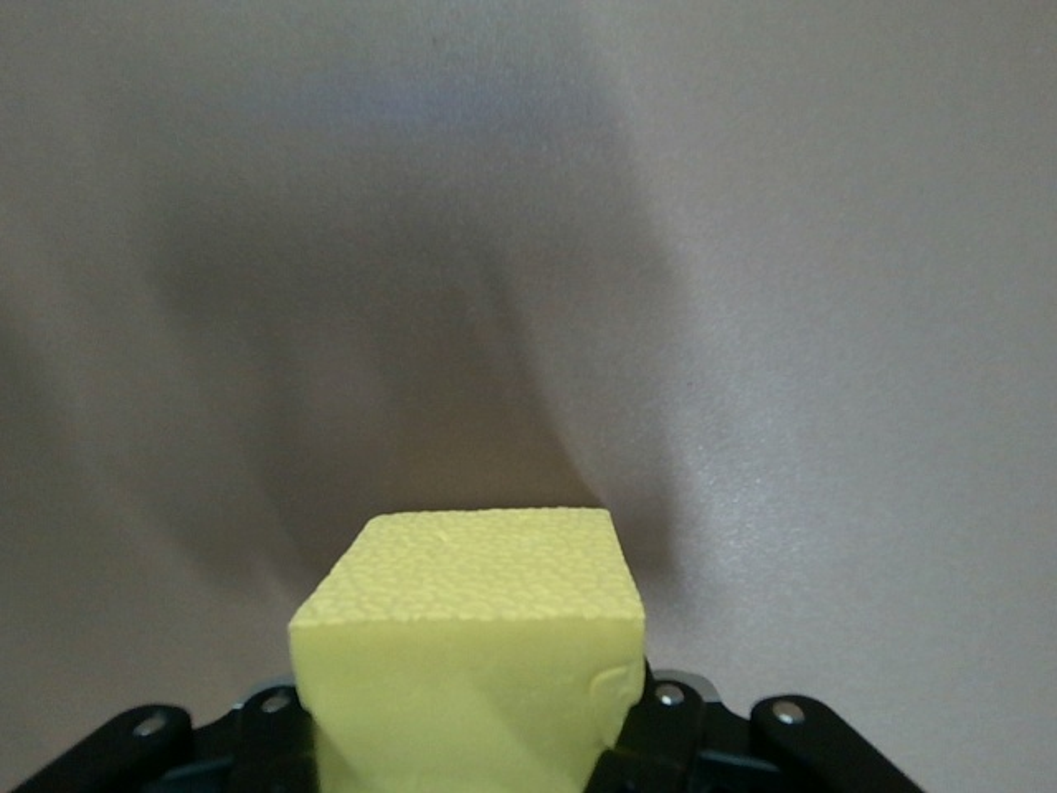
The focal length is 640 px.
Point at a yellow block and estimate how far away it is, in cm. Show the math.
Location: (468, 648)
Edges: (291, 650), (643, 650)
Size in the image = 643 − 291 = 352 px
Real size ≈ 5.8 cm
Distance = focal length × real size ÷ size in the image = 640 × 5.8 ÷ 352 = 10.5 cm
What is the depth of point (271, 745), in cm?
9.7
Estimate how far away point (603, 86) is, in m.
0.151
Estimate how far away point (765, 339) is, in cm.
15.5
